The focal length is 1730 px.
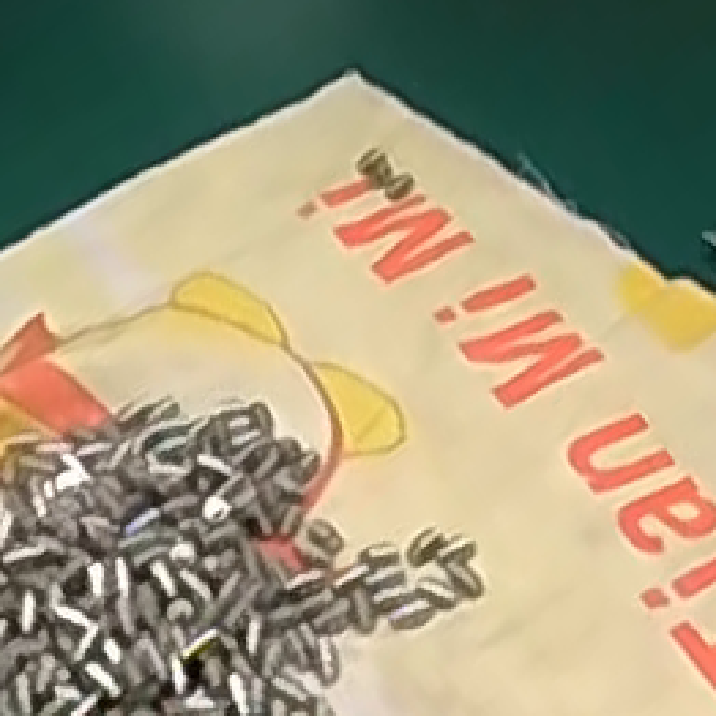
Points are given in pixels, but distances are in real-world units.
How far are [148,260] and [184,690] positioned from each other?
0.521 ft

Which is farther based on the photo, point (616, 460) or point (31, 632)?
point (616, 460)

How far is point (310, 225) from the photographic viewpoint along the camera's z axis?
1.732 feet

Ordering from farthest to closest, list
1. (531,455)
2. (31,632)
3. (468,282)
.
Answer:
(468,282) → (531,455) → (31,632)

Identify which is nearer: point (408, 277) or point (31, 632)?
point (31, 632)

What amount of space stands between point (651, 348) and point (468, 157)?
0.102 m

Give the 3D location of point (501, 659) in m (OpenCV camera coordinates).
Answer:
(0.034, 0.070, 0.410)

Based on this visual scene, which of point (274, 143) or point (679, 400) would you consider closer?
point (679, 400)

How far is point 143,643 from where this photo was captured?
40.6 centimetres

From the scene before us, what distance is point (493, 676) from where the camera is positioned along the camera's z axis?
406mm

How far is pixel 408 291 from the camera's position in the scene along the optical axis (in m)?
0.505

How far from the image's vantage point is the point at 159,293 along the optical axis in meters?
0.507

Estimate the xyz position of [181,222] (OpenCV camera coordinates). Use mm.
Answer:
(-54, -41, 529)

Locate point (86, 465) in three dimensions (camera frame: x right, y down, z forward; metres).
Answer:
(-0.070, 0.028, 0.450)

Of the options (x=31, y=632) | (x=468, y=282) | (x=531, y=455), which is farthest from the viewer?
(x=468, y=282)

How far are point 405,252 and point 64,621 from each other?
16.5cm

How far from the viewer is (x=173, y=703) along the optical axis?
39.5 centimetres

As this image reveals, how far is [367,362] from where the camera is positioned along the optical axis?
1.584 feet

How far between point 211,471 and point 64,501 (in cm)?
3.8

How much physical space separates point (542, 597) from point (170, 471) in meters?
0.099

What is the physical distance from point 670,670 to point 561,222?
0.532ft

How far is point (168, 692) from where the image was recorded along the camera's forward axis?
1.302 feet

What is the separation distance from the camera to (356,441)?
0.461 metres
